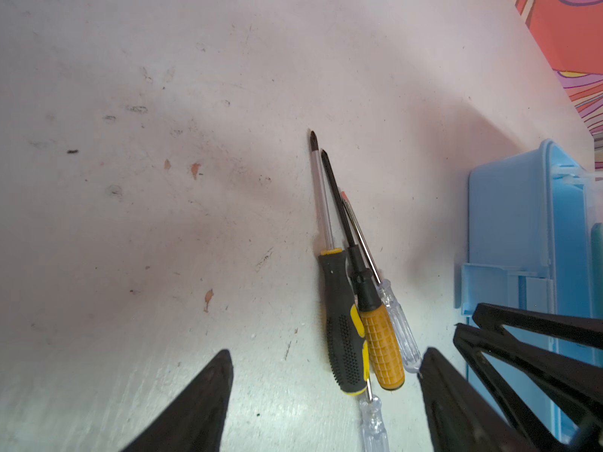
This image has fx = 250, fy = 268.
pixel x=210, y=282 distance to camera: 14.0 cm.
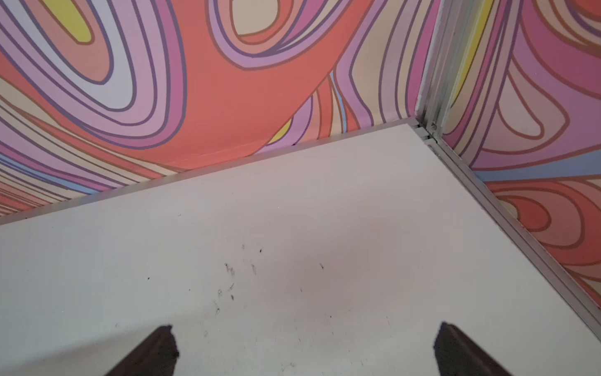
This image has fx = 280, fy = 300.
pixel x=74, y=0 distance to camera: 28.7 cm.
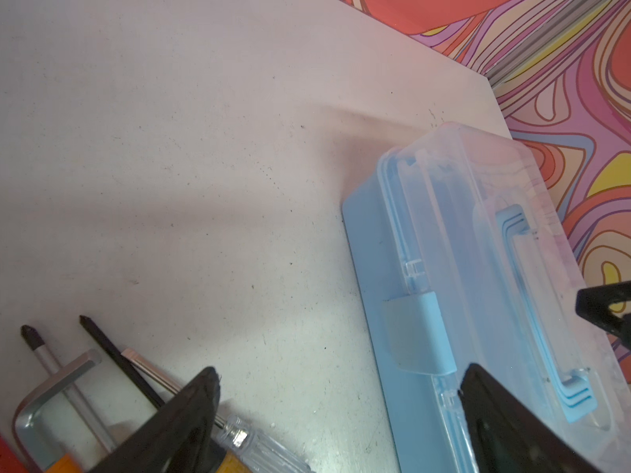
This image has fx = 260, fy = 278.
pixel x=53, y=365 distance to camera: 14.9 cm.
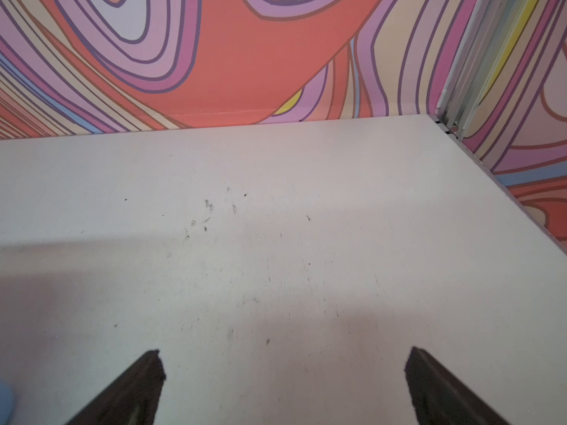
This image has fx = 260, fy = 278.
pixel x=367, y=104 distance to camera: 41.1 cm.
